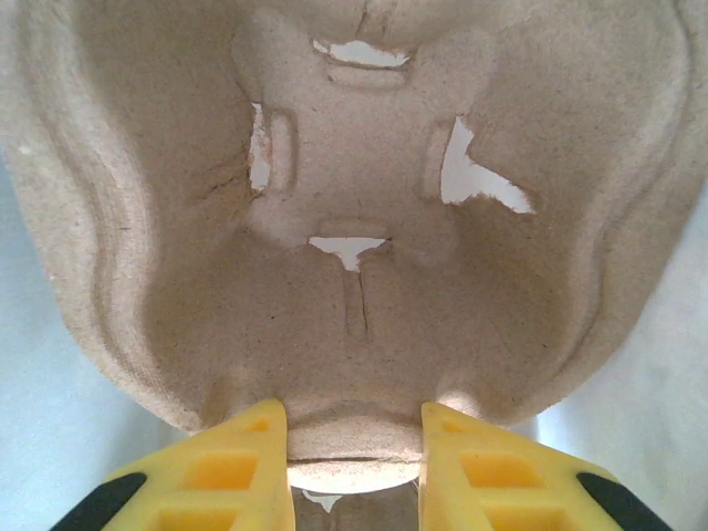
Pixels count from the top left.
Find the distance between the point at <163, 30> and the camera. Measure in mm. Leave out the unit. 73
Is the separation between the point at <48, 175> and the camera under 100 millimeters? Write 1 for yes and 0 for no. 1
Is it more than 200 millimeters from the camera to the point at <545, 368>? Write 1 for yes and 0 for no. 0
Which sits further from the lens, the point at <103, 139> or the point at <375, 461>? point at <375, 461>
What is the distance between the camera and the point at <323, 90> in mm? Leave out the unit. 98
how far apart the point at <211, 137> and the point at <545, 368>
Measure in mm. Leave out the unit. 84
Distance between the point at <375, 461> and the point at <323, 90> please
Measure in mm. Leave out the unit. 82
